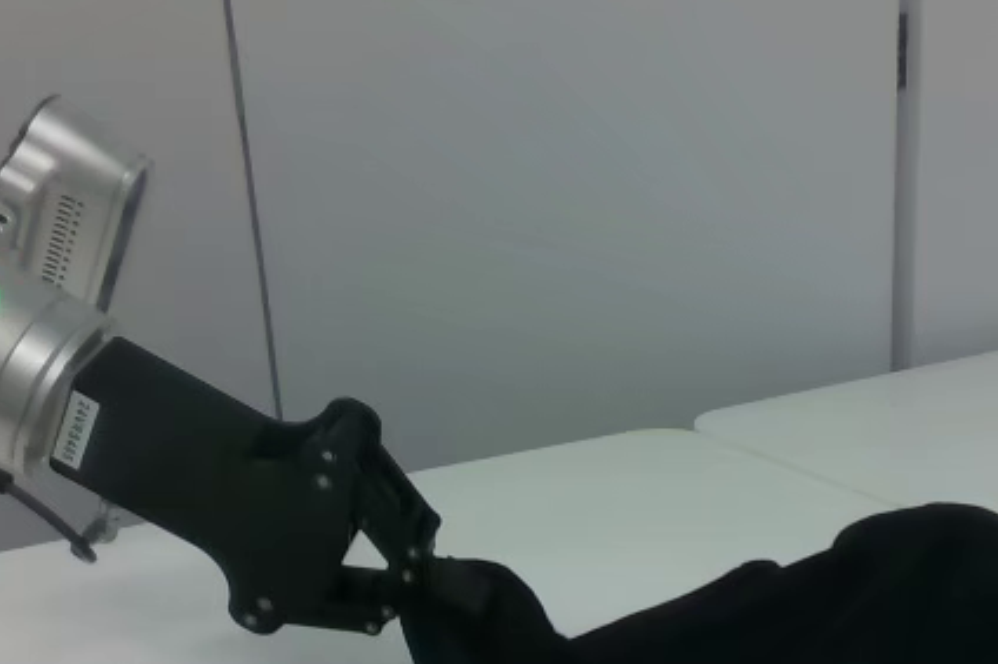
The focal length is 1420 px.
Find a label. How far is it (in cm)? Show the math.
Location: (81, 413)
Edge pixels: (64, 465), (86, 398)
Span in pixels = sqrt((86 - 64)**2 + (465 - 398)**2) = 71 px
Actual span ~ 2.0 cm
Depth = focal length * actual span / span in pixels = 1420 * 2.0 / 71 = 40.0 cm
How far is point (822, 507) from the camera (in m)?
0.65
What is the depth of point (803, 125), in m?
0.84
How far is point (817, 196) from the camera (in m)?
0.86
